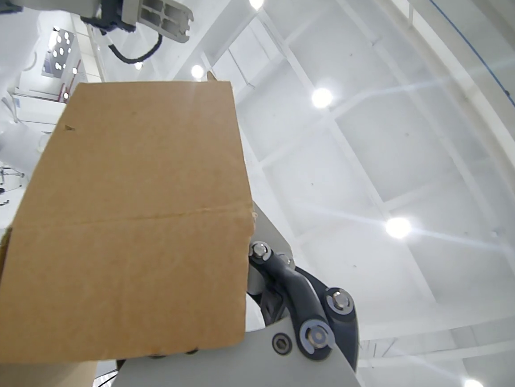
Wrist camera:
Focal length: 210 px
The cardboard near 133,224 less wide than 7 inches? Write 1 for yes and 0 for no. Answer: 1
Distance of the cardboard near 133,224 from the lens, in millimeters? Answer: 63 millimeters
